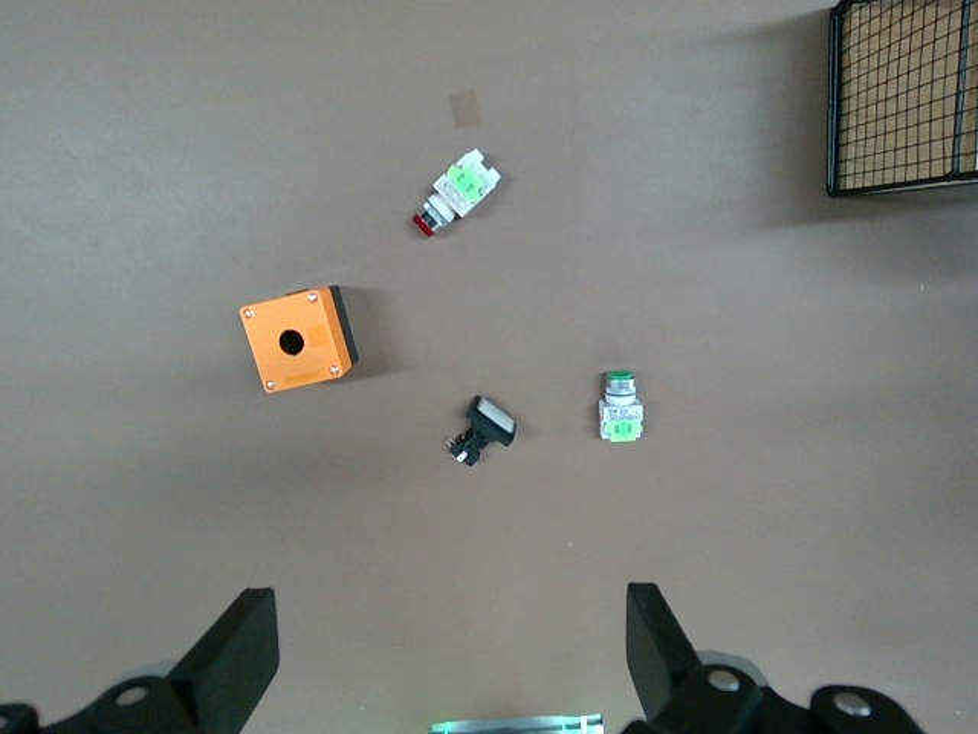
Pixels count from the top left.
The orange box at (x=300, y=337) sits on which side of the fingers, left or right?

left

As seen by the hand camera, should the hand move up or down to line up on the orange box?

up

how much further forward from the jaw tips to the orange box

around 36.2 centimetres

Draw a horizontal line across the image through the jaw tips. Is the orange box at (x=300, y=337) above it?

yes

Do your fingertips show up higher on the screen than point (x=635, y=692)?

yes

